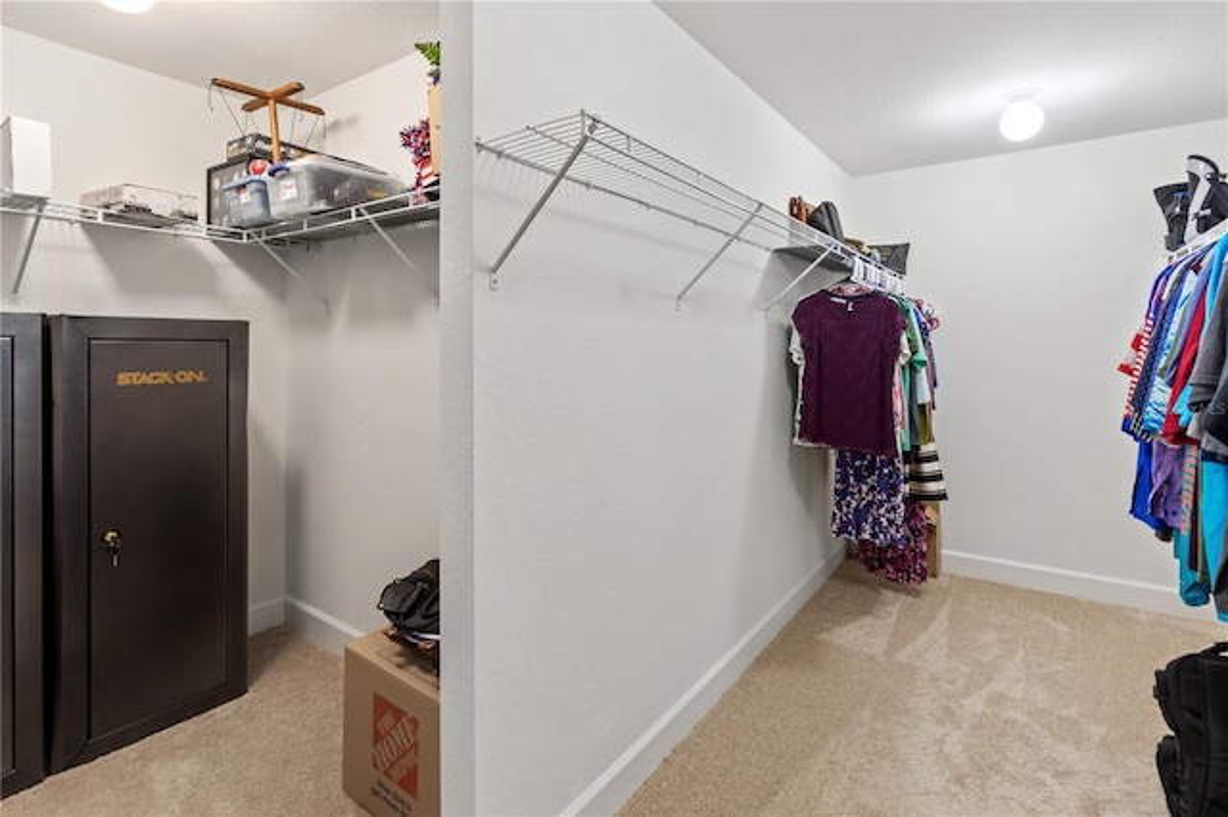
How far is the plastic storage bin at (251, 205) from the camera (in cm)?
229.3
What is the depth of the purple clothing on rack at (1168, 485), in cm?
158.8
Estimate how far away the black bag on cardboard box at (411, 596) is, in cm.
181.0
